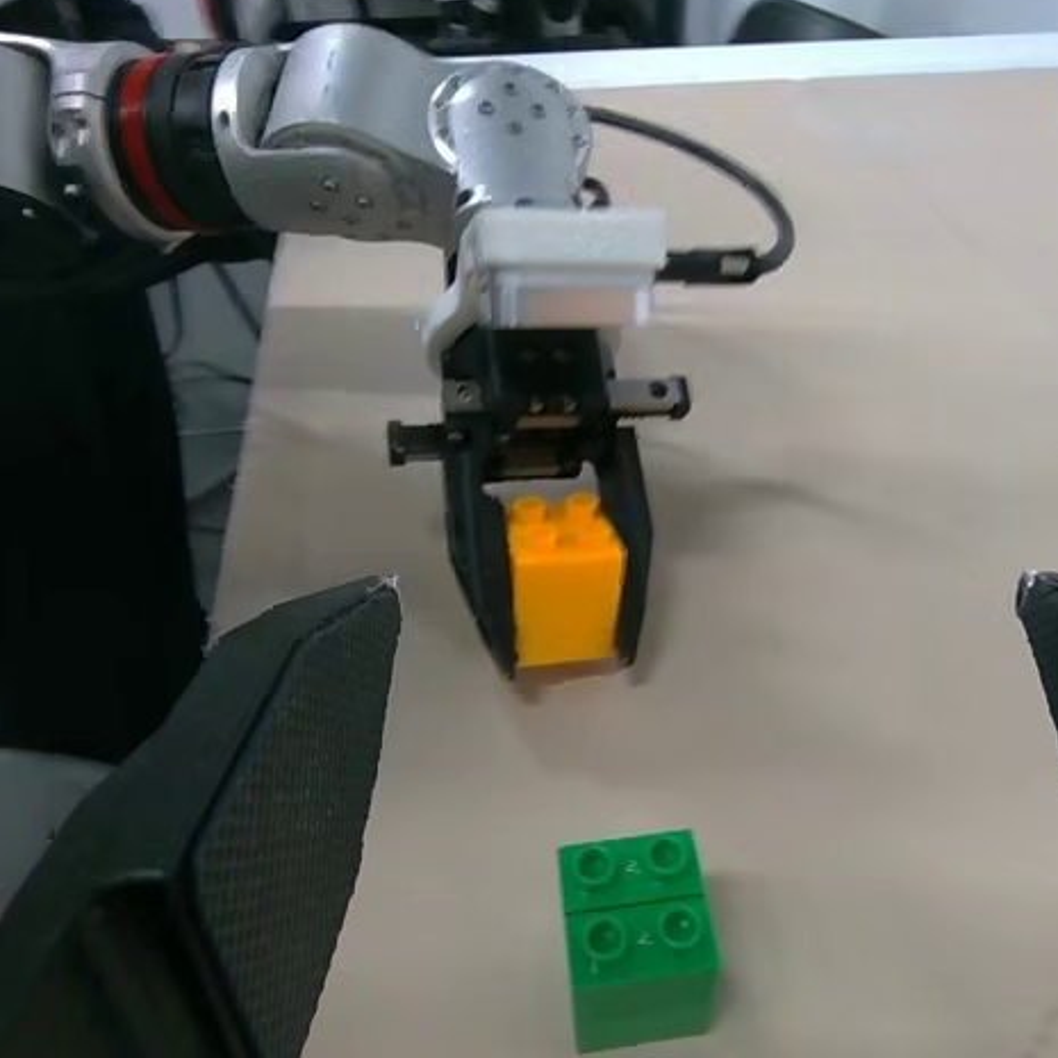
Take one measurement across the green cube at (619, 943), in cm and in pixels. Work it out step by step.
Actual size: about 3.0 cm
Edge pixels: (567, 950), (716, 931)
Size in the image = sqrt((716 - 567)^2 + (950 - 931)^2) = 150 px
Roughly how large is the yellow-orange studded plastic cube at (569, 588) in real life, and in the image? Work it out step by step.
Actual size: about 4.6 cm
Edge pixels: (563, 503), (575, 661)
Size in the image = sqrt((575 - 563)^2 + (661 - 503)^2) = 158 px
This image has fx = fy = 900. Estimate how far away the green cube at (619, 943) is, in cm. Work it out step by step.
Depth = focal length * actual size / size in the image = 900 * 3.0 / 150 = 18.0 cm
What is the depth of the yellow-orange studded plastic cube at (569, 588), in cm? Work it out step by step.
Depth = focal length * actual size / size in the image = 900 * 4.6 / 158 = 26.2 cm
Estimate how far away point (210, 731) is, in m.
0.066
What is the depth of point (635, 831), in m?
0.226
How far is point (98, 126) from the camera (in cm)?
28.3
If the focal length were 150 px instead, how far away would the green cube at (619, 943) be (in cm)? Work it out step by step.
Depth = focal length * actual size / size in the image = 150 * 3.0 / 150 = 3.0 cm
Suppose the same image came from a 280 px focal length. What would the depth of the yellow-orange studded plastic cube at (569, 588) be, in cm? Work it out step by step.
Depth = focal length * actual size / size in the image = 280 * 4.6 / 158 = 8.2 cm
